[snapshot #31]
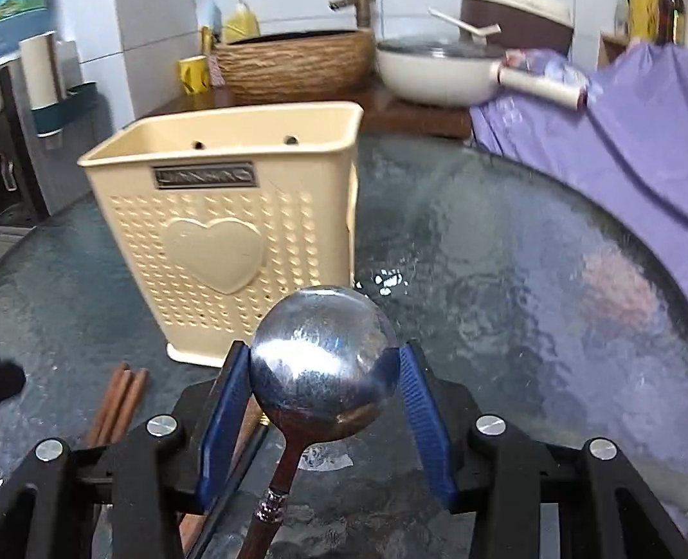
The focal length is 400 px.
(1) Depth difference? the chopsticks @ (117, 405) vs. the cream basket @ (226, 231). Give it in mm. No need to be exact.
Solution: 40
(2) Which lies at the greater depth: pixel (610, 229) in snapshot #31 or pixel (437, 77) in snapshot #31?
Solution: pixel (437, 77) in snapshot #31
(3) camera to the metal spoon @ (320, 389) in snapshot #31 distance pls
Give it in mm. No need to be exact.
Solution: 113
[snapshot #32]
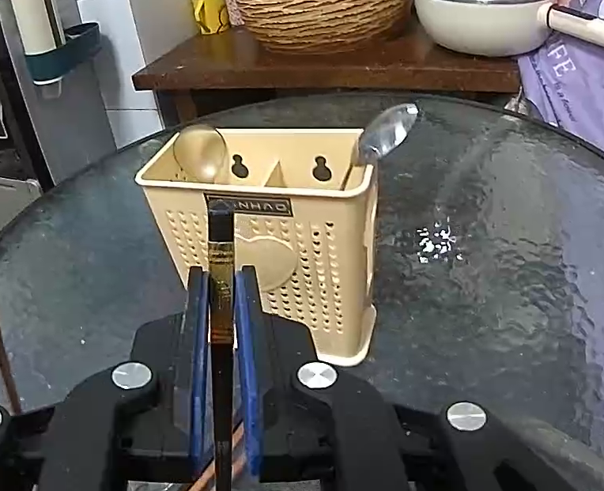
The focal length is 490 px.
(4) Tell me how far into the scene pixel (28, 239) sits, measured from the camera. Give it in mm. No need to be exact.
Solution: 519
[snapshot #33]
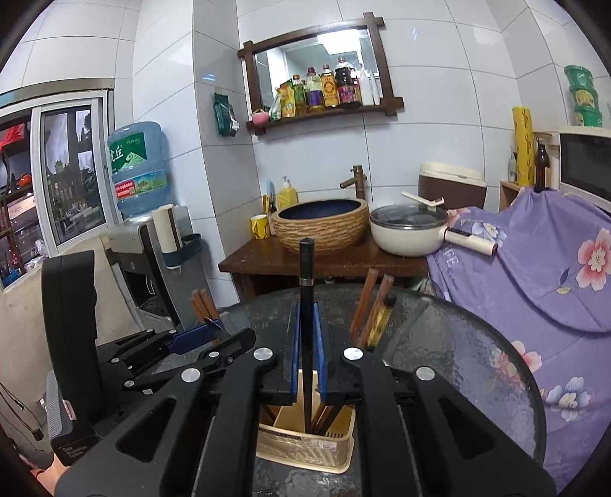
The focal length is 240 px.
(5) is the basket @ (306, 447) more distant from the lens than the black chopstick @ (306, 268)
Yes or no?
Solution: yes
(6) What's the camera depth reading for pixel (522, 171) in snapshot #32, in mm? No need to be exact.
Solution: 515
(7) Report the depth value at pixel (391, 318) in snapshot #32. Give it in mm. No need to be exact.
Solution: 386
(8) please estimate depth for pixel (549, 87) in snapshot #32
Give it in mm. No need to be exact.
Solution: 715
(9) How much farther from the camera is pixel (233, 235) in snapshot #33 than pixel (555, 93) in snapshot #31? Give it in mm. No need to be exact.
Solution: 460
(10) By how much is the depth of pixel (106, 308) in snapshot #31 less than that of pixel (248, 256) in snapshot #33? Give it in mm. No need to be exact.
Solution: 656
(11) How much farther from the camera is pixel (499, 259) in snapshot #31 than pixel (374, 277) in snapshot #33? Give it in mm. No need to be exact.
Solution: 175
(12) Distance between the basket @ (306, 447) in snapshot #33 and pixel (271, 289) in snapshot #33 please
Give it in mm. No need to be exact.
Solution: 904
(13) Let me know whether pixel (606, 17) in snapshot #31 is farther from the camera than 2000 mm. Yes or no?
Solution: no
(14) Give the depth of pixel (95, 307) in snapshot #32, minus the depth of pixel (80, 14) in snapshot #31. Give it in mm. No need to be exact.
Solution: -239
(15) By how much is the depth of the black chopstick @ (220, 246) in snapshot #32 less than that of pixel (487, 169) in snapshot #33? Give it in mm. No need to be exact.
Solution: 724
